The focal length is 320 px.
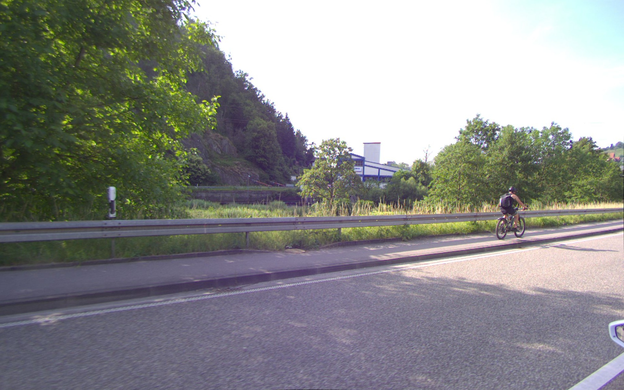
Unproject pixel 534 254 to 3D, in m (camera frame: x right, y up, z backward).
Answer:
(6.00, -1.49, -8.72)

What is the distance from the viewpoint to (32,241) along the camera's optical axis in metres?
5.64

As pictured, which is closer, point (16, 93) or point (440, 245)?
point (16, 93)

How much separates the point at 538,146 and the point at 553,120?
25.7ft

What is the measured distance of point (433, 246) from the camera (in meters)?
8.80

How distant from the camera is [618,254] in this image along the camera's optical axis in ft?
28.9

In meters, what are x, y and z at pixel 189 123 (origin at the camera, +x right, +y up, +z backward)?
(-3.66, 2.10, -9.41)

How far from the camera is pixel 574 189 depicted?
49848 millimetres

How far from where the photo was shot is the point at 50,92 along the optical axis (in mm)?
6268

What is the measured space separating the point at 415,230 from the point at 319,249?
396 cm

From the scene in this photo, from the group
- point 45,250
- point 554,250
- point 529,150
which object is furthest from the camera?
point 529,150

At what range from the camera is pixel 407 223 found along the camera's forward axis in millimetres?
10199

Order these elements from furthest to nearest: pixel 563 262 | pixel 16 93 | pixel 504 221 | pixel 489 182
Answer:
1. pixel 489 182
2. pixel 504 221
3. pixel 563 262
4. pixel 16 93

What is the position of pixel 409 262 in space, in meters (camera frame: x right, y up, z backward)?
(2.18, -1.45, -7.38)

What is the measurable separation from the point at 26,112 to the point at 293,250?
5.78m

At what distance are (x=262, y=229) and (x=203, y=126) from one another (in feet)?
16.3

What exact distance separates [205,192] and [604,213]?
6655 centimetres

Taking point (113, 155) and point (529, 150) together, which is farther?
point (529, 150)

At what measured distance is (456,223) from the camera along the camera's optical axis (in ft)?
38.5

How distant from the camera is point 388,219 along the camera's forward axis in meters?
9.74

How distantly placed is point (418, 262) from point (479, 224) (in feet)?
22.0

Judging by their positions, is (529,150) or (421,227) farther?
(529,150)

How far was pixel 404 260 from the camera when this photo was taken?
7685 millimetres
